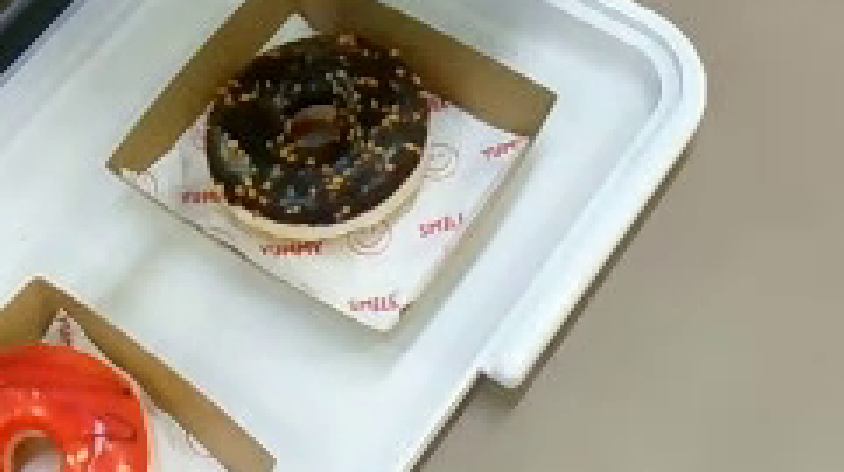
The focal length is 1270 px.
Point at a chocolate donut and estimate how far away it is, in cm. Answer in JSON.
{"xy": [316, 134], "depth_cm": 51.7}
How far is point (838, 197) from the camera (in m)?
0.527
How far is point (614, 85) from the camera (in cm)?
53.8
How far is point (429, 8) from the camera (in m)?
0.564
